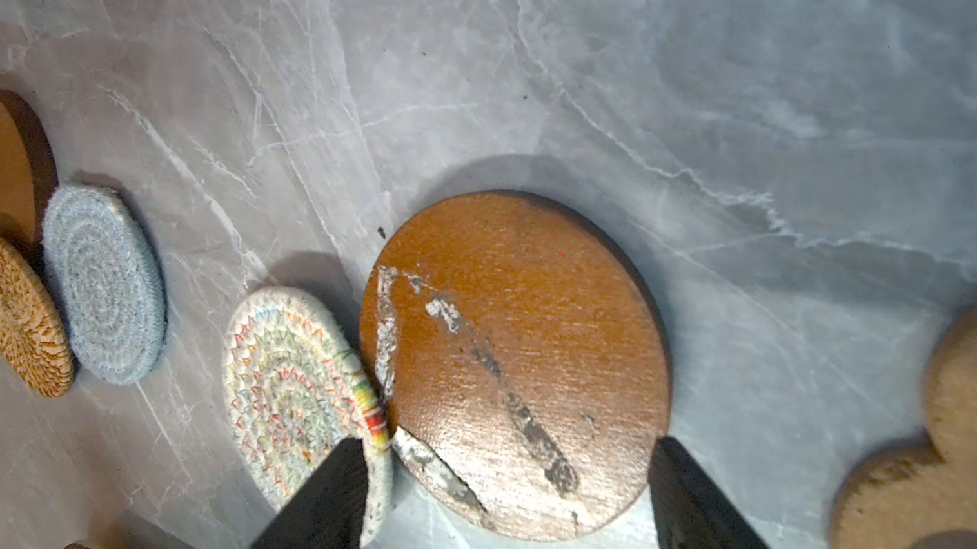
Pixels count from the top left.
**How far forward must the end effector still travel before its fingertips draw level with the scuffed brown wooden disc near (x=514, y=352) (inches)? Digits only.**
1.7

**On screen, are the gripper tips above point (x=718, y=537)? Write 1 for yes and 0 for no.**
1

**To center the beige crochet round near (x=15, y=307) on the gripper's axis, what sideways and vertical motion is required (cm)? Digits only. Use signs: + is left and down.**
[+30.3, +8.0]

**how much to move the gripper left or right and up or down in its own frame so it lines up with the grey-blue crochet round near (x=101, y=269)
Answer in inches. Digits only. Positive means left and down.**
[+8.7, +1.7]

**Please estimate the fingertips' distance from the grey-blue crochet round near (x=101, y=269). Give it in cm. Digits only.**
26.4

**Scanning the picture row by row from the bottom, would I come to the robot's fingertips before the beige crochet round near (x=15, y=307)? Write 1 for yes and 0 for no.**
1

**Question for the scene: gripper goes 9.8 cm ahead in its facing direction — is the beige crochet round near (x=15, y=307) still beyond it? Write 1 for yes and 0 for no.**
1

